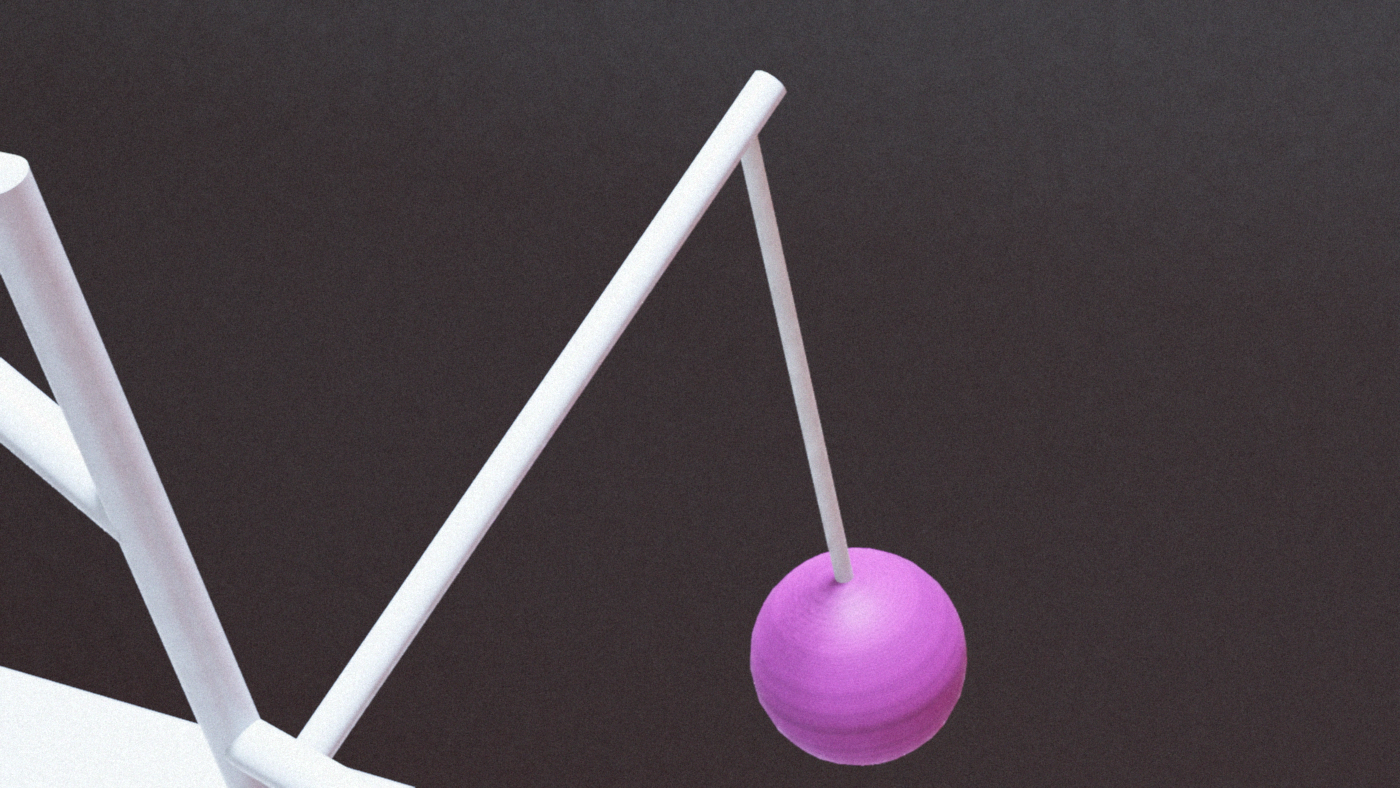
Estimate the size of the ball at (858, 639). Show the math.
Physical size ≈ 4.2 cm
Edge pixels: (858, 548), (858, 764)
Size in pixels = 764 - 548 = 216 px
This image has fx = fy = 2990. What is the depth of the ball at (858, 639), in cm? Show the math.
Depth = focal length · physical size / size in pixels = 2990 · 4.2 / 216 = 58.1 cm
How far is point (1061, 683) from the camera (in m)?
1.133
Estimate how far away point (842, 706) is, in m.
0.572
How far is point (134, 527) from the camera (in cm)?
42.8
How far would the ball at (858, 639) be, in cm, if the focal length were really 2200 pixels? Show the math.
Depth = focal length · physical size / size in pixels = 2200 · 4.2 / 216 = 42.8 cm
